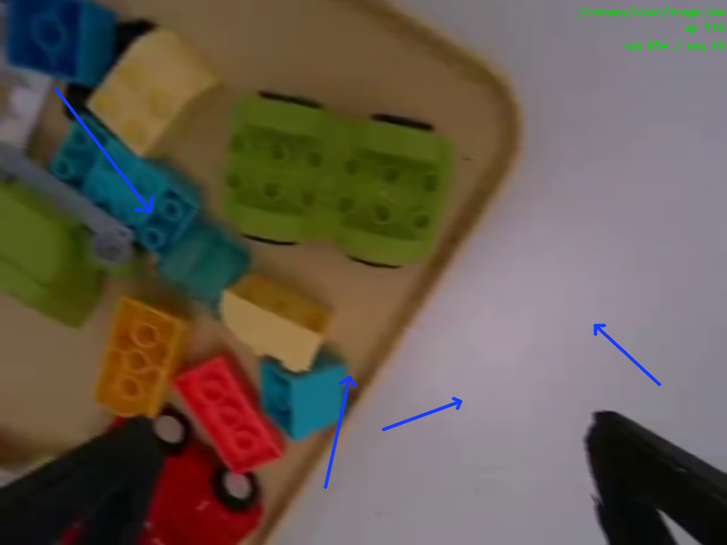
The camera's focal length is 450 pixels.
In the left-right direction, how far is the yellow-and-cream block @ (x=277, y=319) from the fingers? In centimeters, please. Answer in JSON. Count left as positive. {"left_cm": 4.2}
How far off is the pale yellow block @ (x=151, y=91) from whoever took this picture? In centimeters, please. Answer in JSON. {"answer_cm": 18.3}
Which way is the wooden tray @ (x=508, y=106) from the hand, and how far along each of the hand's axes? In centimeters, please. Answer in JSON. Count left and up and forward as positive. {"left_cm": -5.7, "up_cm": 5.5, "forward_cm": 13.1}
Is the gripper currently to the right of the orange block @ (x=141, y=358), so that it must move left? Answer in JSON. {"answer": true}
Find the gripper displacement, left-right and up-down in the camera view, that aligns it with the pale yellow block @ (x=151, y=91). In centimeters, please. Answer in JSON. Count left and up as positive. {"left_cm": 9.3, "up_cm": 6.1}
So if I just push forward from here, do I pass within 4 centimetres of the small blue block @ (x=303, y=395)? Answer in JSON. {"answer": false}
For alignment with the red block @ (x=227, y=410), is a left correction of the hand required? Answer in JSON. {"answer": true}
